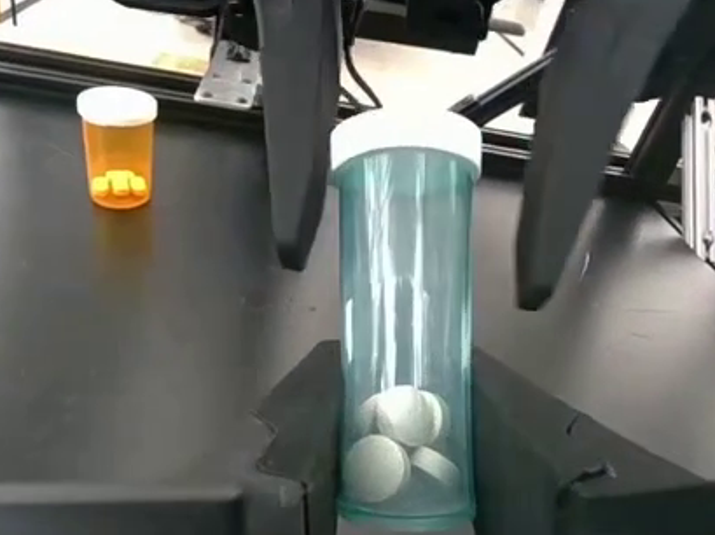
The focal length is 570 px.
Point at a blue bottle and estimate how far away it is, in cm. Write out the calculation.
Location: (404, 151)
Endpoints: (405, 111), (405, 528)
Apparent size = 528 - 111 = 417 px
Physical size: about 6.3 cm
Distance = focal length * physical size / apparent size = 570 * 6.3 / 417 = 8.6 cm
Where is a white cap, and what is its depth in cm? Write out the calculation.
Location: (114, 105)
Endpoints: (77, 106), (156, 106)
Apparent size = 156 - 77 = 79 px
Physical size: about 4.7 cm
Distance = focal length * physical size / apparent size = 570 * 4.7 / 79 = 33.9 cm
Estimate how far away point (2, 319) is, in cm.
28.8
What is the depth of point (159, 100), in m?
0.52
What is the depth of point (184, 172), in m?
0.45
